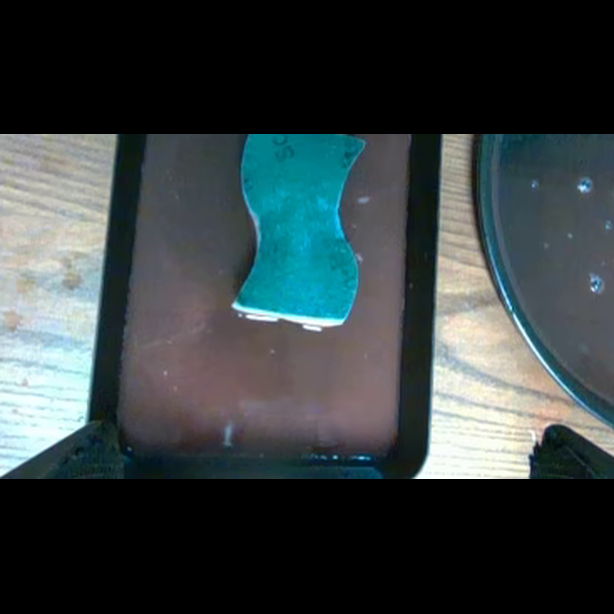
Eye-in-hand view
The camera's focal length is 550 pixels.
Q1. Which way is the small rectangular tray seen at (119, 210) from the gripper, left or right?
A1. left

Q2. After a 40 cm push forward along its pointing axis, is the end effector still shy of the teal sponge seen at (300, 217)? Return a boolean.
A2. false

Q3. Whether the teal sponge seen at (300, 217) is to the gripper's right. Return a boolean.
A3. false

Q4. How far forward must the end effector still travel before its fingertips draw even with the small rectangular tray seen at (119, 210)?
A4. 22.1 cm

